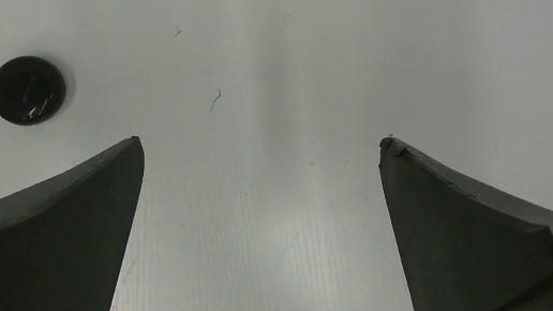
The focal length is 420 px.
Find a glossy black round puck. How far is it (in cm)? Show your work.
Pixel: (28, 86)
Edge pixels: (1, 116), (53, 65)
Apparent size = √((53 − 1)² + (116 − 65)²) = 73 px
Real size ≈ 4.8 cm
Distance from the camera = focal length × real size ÷ apparent size = 420 × 4.8 ÷ 73 = 27.6 cm
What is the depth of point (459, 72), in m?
0.322
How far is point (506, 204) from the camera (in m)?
0.087
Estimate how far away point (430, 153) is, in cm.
31.2
